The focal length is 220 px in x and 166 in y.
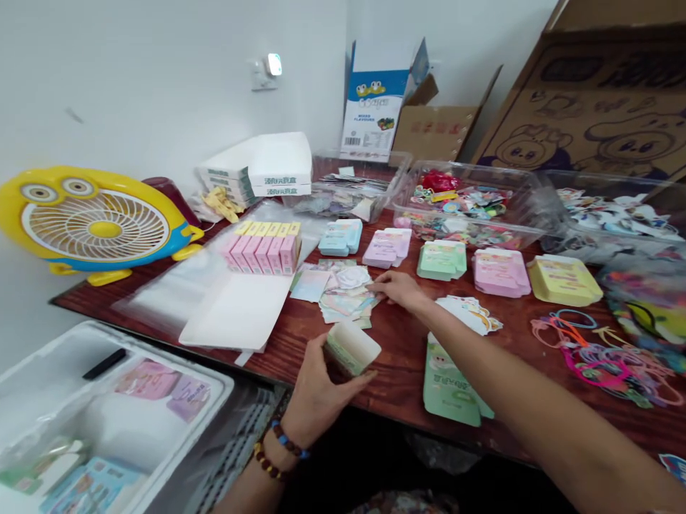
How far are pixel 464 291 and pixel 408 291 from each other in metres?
0.19

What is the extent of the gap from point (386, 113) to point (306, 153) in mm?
580

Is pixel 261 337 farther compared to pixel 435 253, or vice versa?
pixel 435 253

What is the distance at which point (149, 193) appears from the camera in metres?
0.40

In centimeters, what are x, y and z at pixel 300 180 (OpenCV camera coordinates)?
(-9.4, -22.1, 47.9)

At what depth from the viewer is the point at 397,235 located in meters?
0.55

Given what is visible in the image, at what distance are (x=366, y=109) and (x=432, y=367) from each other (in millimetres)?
1132

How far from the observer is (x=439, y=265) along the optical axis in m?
0.49

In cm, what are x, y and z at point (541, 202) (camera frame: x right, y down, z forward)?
(49.3, -18.1, 58.9)

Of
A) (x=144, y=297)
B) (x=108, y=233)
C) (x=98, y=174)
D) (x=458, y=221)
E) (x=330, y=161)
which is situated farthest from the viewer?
(x=330, y=161)

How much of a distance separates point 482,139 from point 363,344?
0.99 metres

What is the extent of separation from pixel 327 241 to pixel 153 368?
25.46 inches

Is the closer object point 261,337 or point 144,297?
point 261,337

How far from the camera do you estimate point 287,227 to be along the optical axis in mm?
493

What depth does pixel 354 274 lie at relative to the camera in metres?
0.47

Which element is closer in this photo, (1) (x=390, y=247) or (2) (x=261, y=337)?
(2) (x=261, y=337)

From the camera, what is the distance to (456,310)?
0.43 metres

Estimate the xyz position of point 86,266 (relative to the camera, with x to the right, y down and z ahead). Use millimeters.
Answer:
(-564, 26, 451)

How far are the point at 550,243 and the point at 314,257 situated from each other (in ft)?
1.92

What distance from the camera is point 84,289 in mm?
447

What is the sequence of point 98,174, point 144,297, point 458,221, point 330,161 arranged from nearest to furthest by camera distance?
point 98,174, point 144,297, point 458,221, point 330,161

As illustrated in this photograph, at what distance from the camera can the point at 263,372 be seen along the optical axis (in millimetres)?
335

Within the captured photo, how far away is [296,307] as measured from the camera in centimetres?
43.3
